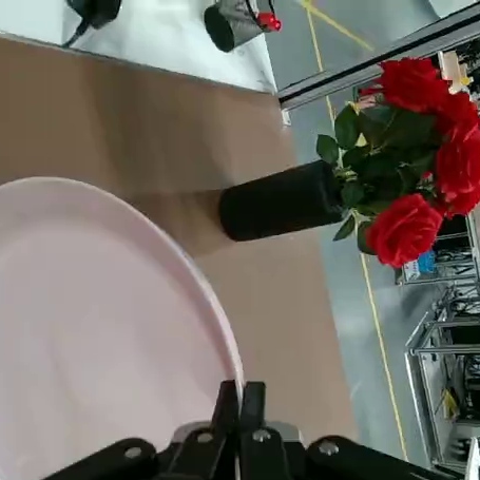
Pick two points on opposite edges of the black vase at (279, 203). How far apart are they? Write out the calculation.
True size ≈ 8.9 cm
Opposite edges: (272, 175), (287, 233)
Size in the image = √((287 - 272)² + (233 - 175)²) = 60 px
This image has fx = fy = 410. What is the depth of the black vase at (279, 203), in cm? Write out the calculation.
Depth = focal length · true size / size in the image = 410 · 8.9 / 60 = 60.8 cm
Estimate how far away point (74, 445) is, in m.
0.191
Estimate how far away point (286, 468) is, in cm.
8.9
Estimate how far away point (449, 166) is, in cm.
48.8
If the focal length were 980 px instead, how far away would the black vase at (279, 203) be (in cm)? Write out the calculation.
Depth = focal length · true size / size in the image = 980 · 8.9 / 60 = 145.4 cm
